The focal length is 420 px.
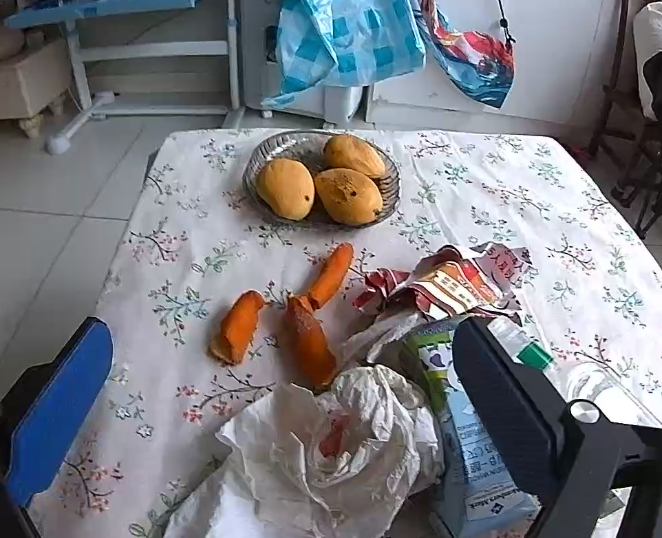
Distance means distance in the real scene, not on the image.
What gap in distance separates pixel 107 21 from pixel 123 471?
1519mm

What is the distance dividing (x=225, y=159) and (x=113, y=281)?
0.182m

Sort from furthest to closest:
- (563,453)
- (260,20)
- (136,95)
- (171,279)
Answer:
1. (136,95)
2. (260,20)
3. (171,279)
4. (563,453)

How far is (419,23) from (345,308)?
3.472ft

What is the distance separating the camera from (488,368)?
0.098m

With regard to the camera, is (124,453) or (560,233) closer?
(124,453)

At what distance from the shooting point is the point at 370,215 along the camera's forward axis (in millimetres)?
346

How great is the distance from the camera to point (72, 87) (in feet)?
4.102

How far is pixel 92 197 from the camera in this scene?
1021mm

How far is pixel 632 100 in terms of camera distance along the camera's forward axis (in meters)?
1.109

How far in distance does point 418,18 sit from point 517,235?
93.7 centimetres

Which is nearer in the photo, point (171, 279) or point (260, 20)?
point (171, 279)

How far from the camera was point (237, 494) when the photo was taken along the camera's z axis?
0.197 m

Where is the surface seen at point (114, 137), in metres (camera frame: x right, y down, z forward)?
(-0.720, -0.426, 1.234)

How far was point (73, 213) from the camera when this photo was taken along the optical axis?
967 millimetres

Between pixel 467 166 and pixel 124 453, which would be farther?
pixel 467 166

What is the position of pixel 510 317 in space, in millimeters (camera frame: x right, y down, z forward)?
(127, 37, 281)

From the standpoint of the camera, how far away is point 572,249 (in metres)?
0.367

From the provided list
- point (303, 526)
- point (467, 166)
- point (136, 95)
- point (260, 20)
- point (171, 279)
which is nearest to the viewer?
point (303, 526)

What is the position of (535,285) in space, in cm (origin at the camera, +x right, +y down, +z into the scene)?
(17.5, 2.0, 33.6)

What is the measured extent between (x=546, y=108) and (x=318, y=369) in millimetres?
1447

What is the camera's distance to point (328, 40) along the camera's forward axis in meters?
0.948

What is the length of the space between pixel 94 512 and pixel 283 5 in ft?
3.654
